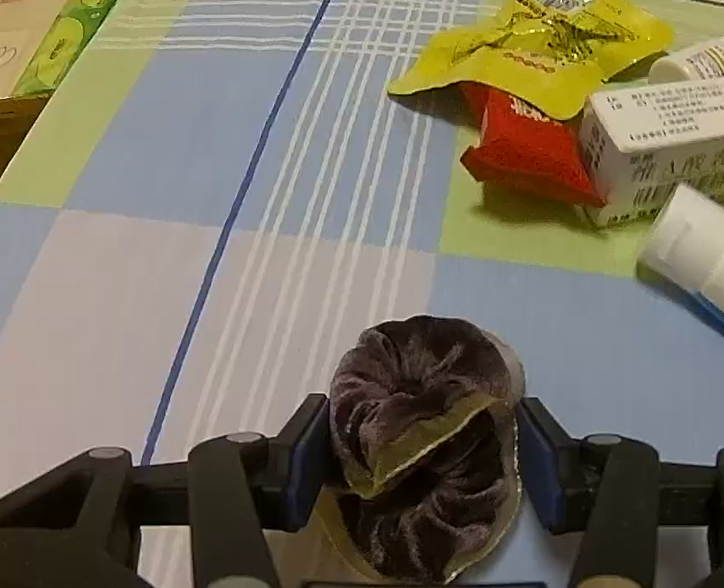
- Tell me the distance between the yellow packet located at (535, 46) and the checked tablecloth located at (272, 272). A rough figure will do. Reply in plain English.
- The actual distance between the yellow packet located at (535, 46) and the checked tablecloth located at (272, 272) is close to 13cm.
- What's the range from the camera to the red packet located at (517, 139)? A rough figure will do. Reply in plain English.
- Looking through the camera, the red packet located at (517, 139) is about 18cm away.
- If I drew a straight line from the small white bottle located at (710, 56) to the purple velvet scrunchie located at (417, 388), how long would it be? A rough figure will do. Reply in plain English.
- distance from the small white bottle located at (710, 56) to the purple velvet scrunchie located at (417, 388) is roughly 17cm
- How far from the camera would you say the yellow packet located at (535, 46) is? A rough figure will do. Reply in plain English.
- The yellow packet located at (535, 46) lies at roughly 22cm from the camera.
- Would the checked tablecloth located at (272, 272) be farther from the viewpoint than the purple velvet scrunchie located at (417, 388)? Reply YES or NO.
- YES
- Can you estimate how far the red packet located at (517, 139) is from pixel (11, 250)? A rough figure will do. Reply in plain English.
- In the real scene, pixel (11, 250) and the red packet located at (517, 139) are separated by 19cm, point to point.
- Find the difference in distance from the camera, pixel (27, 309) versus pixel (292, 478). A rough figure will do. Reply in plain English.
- The difference in camera distance, pixel (27, 309) minus pixel (292, 478), is 10cm.
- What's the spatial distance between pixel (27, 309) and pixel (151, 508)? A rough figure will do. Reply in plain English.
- Going straight from pixel (27, 309) to pixel (151, 508) covers 14cm.
